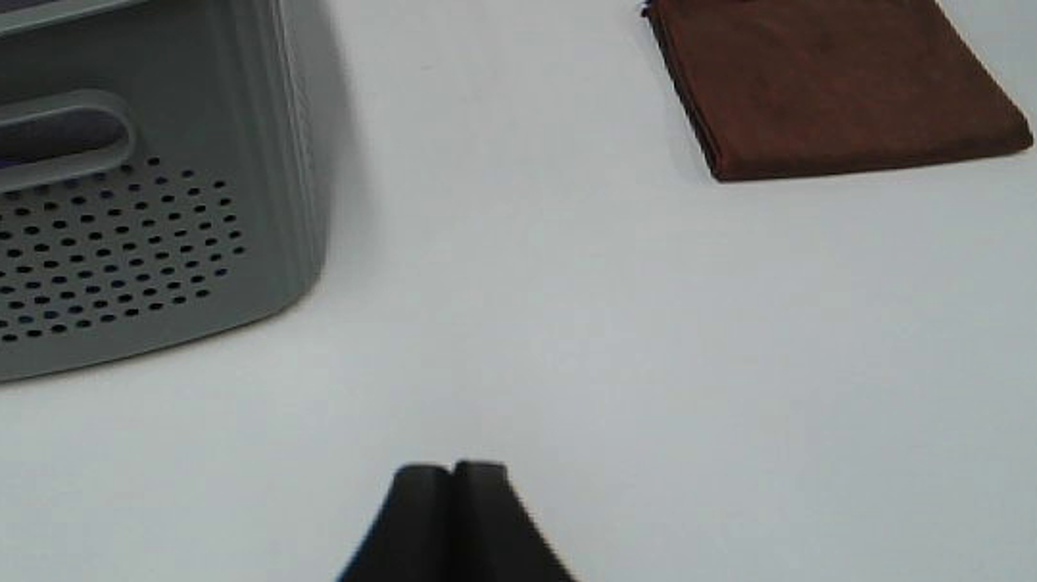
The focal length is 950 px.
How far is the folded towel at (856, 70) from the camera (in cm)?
53.6
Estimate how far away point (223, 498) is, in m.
0.398
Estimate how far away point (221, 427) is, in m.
0.421
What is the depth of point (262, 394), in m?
0.432
